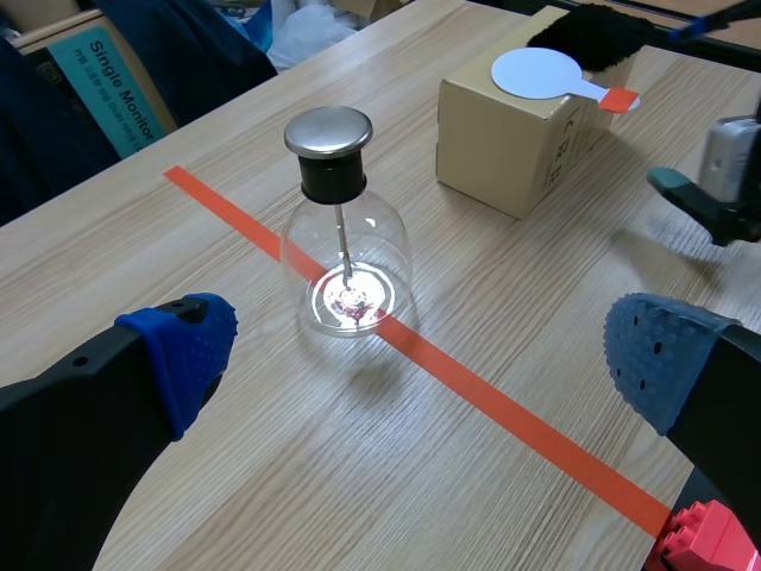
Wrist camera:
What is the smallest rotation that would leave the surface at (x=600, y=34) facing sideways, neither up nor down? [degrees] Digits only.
82
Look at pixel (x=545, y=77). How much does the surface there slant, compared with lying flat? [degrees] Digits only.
5
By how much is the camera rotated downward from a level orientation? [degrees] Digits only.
51
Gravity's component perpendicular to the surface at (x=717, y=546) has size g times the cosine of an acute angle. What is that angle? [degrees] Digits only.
7
